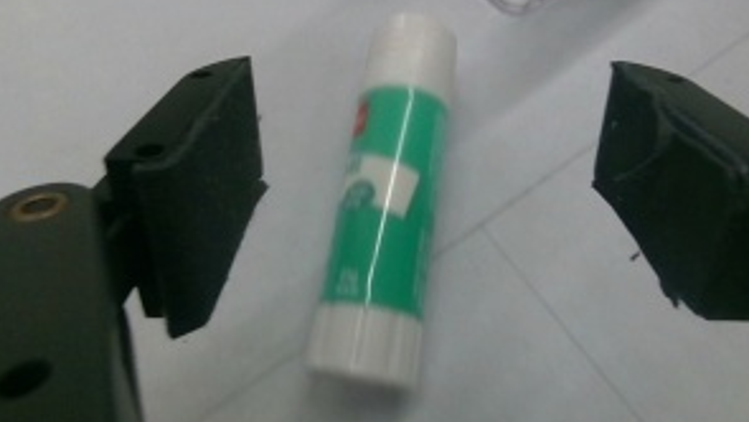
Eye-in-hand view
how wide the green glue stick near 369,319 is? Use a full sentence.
In reality, the green glue stick near 369,319 is 22 mm wide.
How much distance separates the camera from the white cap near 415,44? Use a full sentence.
The distance between the lens and the white cap near 415,44 is 148 mm.
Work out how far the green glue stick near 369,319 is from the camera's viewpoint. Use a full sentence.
Measured from the camera, the green glue stick near 369,319 is 116 mm away.
